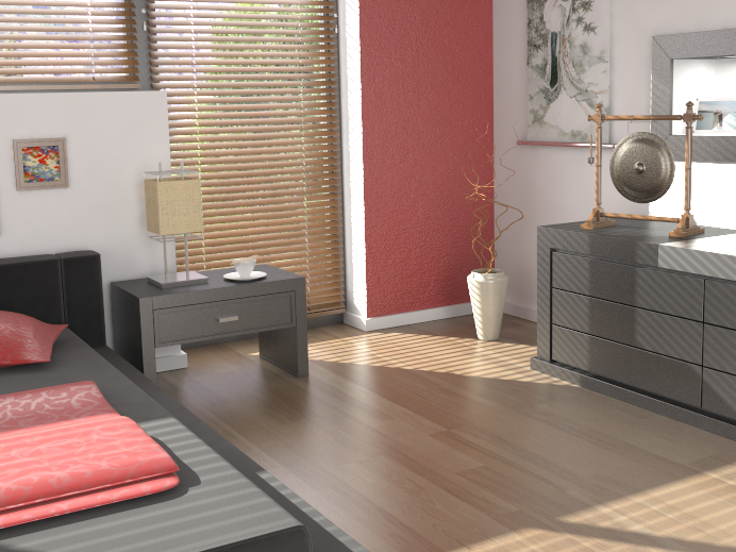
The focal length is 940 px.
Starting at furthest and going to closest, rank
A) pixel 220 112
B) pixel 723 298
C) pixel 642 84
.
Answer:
pixel 220 112 → pixel 642 84 → pixel 723 298

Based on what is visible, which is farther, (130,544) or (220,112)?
(220,112)

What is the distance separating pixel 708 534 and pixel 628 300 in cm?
116

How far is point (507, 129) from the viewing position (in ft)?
15.9

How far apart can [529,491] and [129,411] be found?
1.16 metres

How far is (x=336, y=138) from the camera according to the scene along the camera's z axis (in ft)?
15.4

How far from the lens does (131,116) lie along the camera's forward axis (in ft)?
12.7

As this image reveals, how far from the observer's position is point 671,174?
3564 mm

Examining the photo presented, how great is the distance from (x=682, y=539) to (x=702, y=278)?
105 centimetres

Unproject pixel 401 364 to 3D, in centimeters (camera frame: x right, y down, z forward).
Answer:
(15, 38, 411)

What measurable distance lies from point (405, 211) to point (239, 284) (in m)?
1.26

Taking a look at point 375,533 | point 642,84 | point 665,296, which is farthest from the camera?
point 642,84

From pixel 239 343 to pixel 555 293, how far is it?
61.9 inches

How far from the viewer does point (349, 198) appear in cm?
473

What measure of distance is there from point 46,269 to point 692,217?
2462 millimetres

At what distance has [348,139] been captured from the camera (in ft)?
15.3

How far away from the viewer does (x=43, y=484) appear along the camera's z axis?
1.99 m

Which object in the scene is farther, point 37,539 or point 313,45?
point 313,45

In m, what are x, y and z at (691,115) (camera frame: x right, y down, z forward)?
(1.19, -0.59, 3.46)

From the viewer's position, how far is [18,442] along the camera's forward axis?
87.5 inches

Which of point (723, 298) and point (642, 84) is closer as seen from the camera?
point (723, 298)

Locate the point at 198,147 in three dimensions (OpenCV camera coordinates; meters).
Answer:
(-0.79, -0.60, 4.39)

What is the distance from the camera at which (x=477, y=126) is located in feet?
16.0
